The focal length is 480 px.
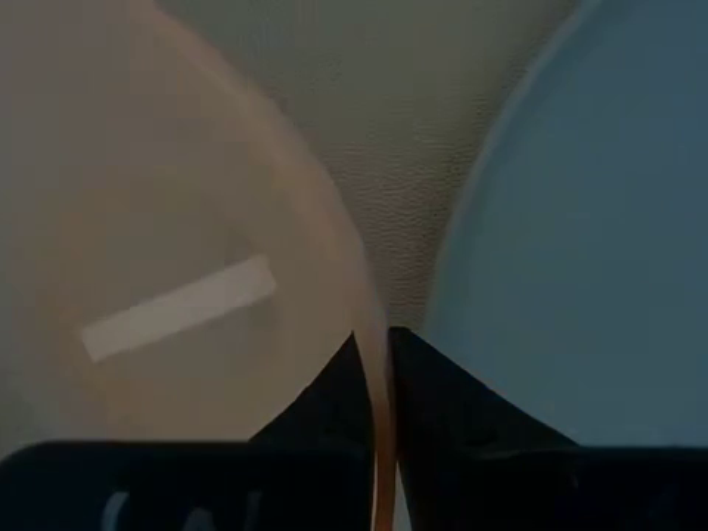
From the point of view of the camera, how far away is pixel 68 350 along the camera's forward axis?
0.533 feet

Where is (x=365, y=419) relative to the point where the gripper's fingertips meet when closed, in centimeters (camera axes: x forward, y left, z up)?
(-4.4, 0.7, -0.1)

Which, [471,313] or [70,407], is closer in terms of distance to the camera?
[471,313]

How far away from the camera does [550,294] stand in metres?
0.14

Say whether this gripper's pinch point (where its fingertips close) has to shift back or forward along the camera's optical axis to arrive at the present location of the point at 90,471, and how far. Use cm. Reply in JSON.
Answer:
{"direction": "back", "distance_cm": 7.6}

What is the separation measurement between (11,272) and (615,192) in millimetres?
191

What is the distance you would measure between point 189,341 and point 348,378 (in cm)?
9.3

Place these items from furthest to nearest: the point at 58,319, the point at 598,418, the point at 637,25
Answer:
the point at 58,319 > the point at 598,418 > the point at 637,25

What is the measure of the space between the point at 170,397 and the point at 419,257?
0.09m

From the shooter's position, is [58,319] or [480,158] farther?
[58,319]

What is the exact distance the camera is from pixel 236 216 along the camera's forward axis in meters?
0.15

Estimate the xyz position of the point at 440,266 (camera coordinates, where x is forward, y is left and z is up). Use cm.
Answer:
(14.0, -2.5, 0.0)

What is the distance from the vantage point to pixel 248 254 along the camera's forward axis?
148 millimetres

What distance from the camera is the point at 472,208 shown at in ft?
0.44

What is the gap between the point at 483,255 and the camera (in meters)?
0.14

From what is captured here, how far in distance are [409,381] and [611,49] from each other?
3.87 inches

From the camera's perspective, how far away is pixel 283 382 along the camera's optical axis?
149 mm

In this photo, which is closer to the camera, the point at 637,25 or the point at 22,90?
the point at 637,25

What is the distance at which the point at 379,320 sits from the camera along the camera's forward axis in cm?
14.7

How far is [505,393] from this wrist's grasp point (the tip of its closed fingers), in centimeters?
5.3

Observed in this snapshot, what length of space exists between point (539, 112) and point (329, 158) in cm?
6.0

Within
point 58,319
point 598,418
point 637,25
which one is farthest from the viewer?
point 58,319

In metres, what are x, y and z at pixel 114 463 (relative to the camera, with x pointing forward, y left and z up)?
(0.034, 0.017, -0.014)

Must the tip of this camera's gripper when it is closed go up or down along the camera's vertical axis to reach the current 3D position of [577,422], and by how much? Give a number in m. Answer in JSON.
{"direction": "down", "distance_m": 0.026}

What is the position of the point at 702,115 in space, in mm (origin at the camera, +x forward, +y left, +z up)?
(121, -88, 38)

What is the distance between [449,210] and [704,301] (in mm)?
72

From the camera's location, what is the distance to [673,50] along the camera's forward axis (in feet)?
0.38
